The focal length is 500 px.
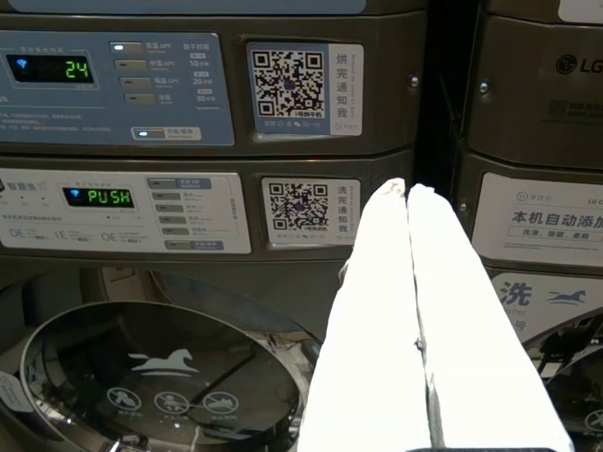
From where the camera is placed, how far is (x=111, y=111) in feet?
1.552

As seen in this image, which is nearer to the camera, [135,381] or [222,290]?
[222,290]

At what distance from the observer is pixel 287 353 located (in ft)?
2.238

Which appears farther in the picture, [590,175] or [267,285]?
[267,285]

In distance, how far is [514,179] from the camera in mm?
468

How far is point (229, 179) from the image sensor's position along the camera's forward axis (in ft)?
1.664

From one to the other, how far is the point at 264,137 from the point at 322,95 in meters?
0.069

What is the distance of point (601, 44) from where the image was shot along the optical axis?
37.7 centimetres

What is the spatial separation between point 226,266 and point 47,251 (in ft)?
0.658

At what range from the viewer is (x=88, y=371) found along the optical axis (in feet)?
2.531

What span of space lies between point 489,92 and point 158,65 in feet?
0.951

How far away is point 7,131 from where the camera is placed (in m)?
0.502

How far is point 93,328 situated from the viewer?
0.706 m

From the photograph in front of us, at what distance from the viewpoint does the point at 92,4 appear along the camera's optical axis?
16.43 inches

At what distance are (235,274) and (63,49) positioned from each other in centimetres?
27.8

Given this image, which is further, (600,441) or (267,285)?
(600,441)

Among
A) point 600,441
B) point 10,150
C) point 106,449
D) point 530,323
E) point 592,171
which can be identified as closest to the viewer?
point 592,171

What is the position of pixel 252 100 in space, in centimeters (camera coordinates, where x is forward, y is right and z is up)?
(45.8, -4.2, 11.3)

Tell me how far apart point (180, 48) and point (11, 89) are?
16.3 cm

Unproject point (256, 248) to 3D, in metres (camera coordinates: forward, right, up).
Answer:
(0.562, -0.048, -0.024)

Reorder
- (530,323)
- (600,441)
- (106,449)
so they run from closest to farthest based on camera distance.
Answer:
1. (530,323)
2. (600,441)
3. (106,449)

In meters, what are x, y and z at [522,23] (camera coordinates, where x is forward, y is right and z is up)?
(0.388, 0.178, 0.164)

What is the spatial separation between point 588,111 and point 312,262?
1.048ft
